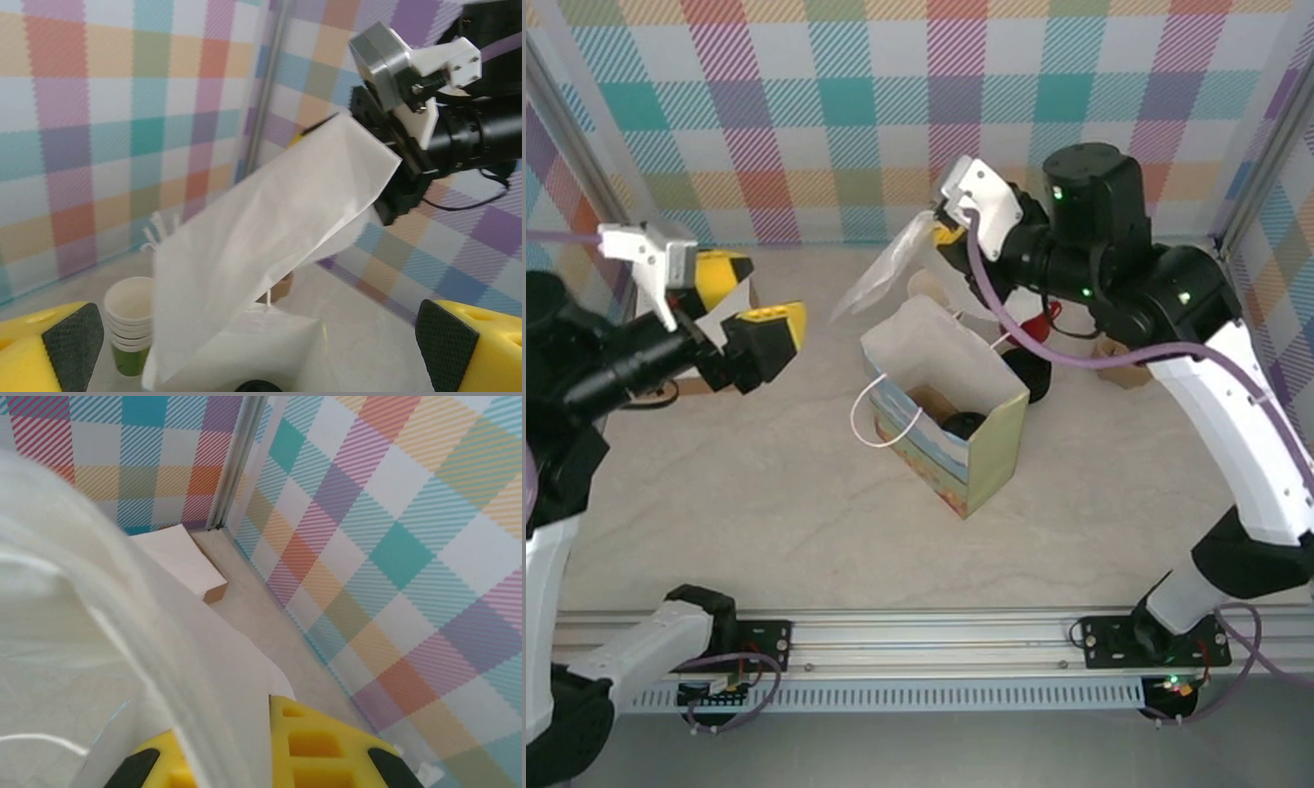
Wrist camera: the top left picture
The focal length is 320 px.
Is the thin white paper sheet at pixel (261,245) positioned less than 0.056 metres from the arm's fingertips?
No
